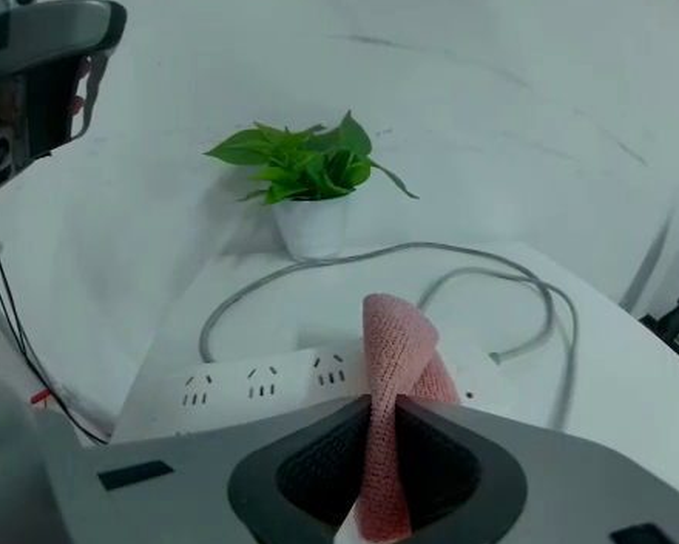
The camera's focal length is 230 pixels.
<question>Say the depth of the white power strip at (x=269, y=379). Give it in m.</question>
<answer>About 0.138 metres.</answer>
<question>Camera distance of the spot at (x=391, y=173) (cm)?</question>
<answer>About 24.2 centimetres.</answer>
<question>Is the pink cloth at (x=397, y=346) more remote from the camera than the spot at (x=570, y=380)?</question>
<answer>no</answer>
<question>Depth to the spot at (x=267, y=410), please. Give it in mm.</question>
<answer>It's 121 millimetres away.</answer>
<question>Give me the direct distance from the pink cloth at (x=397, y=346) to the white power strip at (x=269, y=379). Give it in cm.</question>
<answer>Approximately 8.5 centimetres.</answer>
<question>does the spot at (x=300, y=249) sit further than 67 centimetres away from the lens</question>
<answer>no</answer>
